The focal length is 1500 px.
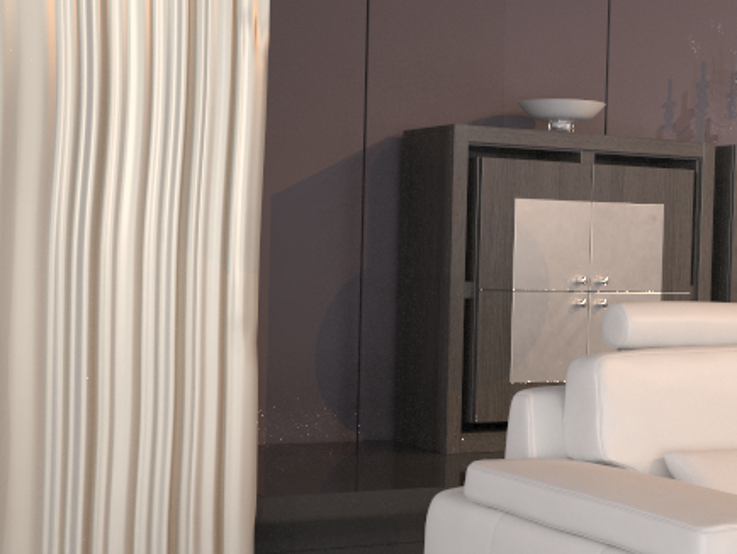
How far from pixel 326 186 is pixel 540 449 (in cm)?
215

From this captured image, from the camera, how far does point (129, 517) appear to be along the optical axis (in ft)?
12.0

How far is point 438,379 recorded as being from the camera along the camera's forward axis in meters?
4.94

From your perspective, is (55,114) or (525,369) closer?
(55,114)

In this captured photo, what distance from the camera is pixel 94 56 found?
3.57 m

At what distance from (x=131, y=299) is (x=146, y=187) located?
0.27 metres

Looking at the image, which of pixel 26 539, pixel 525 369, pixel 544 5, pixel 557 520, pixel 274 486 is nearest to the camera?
pixel 557 520

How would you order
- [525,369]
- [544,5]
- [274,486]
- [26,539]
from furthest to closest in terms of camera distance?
[544,5]
[525,369]
[274,486]
[26,539]

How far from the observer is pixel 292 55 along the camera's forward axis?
16.6 ft

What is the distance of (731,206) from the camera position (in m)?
5.41

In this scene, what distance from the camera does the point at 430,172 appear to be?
16.5 ft

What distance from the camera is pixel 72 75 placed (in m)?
3.55

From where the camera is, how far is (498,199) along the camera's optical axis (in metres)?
4.94

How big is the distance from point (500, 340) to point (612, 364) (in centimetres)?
187

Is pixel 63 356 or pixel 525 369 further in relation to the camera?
pixel 525 369

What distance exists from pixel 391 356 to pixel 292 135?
0.84 metres

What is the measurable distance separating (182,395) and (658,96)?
2730 mm

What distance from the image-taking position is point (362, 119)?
5175 millimetres

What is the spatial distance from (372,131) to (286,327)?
2.42ft

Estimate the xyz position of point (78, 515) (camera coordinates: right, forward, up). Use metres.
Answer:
(-0.68, 3.57, -0.56)

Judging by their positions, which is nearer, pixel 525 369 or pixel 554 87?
pixel 525 369

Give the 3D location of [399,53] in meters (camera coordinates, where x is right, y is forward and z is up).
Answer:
(0.11, 5.23, 0.77)

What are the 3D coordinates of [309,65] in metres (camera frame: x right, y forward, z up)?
(-0.20, 5.08, 0.71)
